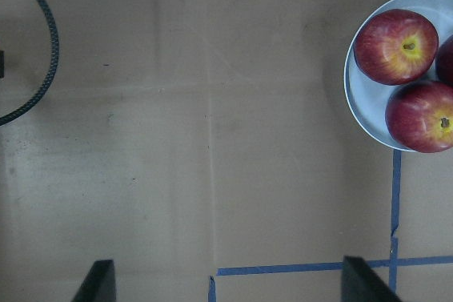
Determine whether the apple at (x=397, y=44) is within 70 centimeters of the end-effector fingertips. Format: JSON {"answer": true}
